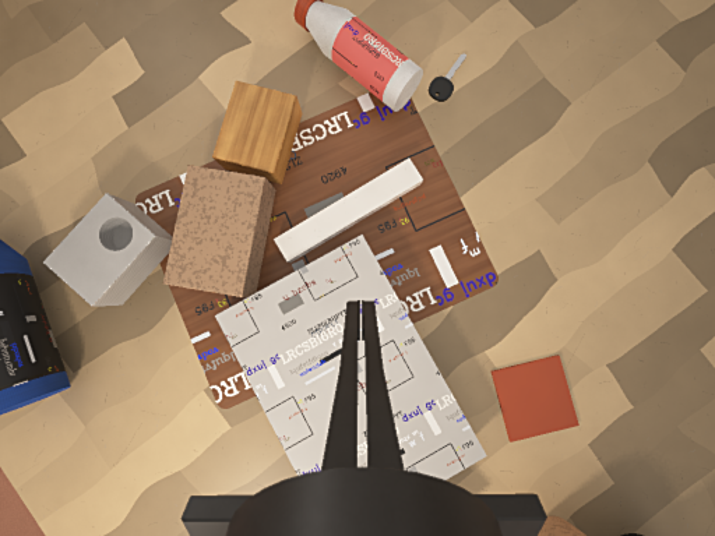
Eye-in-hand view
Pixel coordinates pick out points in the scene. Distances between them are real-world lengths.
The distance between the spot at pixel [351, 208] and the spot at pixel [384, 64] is 133 millimeters.
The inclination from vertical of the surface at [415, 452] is 90°.
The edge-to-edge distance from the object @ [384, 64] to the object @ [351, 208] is 50 millimeters.
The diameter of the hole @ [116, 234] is 31 millimeters.
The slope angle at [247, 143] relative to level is 0°.
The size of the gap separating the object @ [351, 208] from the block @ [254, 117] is 48 millimeters.
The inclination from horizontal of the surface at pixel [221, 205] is 0°.
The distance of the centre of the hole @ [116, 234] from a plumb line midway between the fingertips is 228 millimeters.
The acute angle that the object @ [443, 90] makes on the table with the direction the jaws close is 55°.
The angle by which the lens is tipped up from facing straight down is 4°.
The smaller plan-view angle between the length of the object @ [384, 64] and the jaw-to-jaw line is 41°.
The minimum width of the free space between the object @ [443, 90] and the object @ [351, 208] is 74 millimeters.
